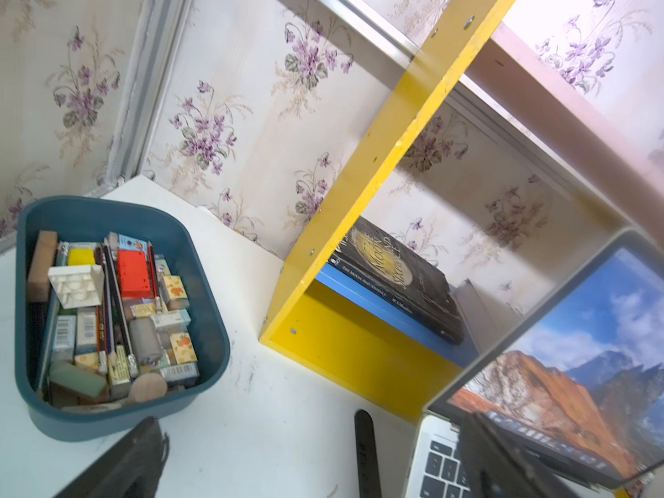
Moving straight along its axis, the tool tip reaches the level of the black stand located at x=365, y=474 after 16 cm.
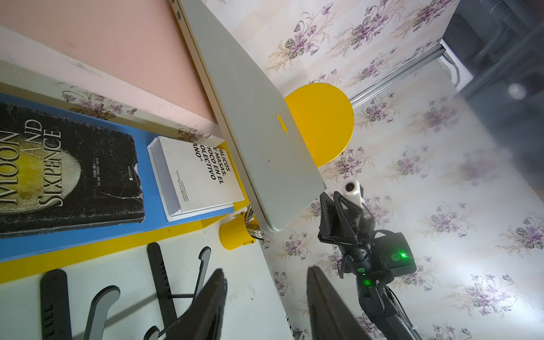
Moving straight along its axis, the tool tip reaches the level of the white book located at x=195, y=176 after 31 cm.
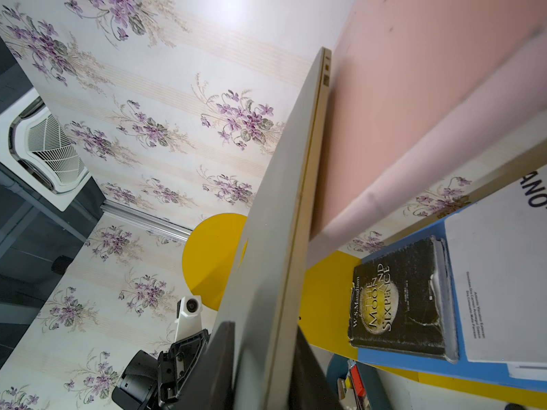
Moving straight along its axis, the tool tip reaches the level of the dark book located at x=401, y=306 after 19 cm.
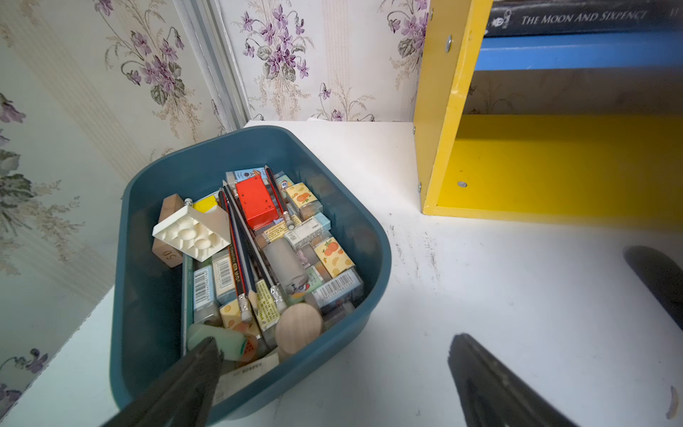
Moving straight along its axis, the tool tip reaches the level of the dark book after 13 cm.
